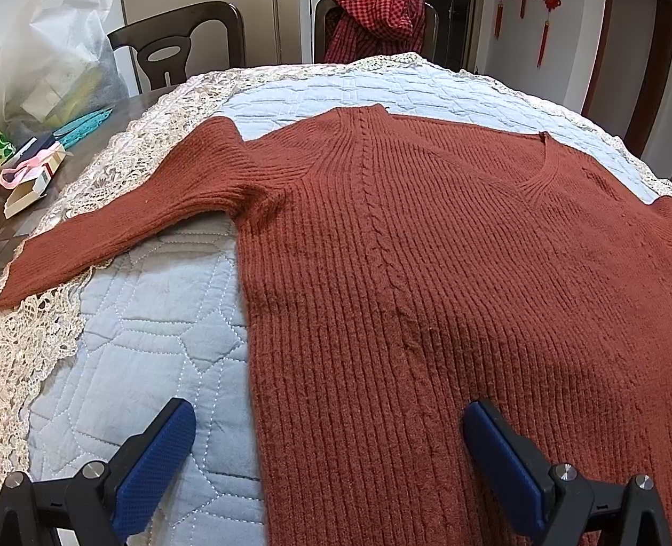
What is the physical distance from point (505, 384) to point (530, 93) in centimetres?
286.8

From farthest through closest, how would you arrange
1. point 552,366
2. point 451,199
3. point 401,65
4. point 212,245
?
point 401,65
point 451,199
point 212,245
point 552,366

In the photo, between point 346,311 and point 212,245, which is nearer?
point 346,311

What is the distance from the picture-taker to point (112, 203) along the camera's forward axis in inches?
7.70

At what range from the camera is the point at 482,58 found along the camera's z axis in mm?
2631

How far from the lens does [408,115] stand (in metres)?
0.309

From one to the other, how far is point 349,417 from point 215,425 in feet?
0.159

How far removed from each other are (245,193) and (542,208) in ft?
0.626

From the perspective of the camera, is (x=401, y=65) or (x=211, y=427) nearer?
(x=211, y=427)

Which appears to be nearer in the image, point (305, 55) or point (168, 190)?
point (168, 190)

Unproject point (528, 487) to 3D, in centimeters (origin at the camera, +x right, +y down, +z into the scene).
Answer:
(4.9, 5.1, 5.8)

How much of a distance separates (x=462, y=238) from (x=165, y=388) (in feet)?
0.511

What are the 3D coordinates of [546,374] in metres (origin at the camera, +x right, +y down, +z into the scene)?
(0.082, 0.037, 0.104)

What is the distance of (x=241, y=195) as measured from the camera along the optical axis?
0.531 feet

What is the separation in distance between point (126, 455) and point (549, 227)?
0.783 ft

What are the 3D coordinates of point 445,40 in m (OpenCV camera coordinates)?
(1.243, -2.673, 2.910)

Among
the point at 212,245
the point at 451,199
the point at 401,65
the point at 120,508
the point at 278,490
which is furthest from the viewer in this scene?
the point at 401,65

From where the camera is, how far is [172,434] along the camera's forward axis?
84 mm

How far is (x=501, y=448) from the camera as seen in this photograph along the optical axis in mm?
75

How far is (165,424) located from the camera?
0.268ft

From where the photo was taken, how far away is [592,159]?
0.864 feet

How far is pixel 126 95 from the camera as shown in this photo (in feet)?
1.839

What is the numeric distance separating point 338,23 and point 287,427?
111.8cm
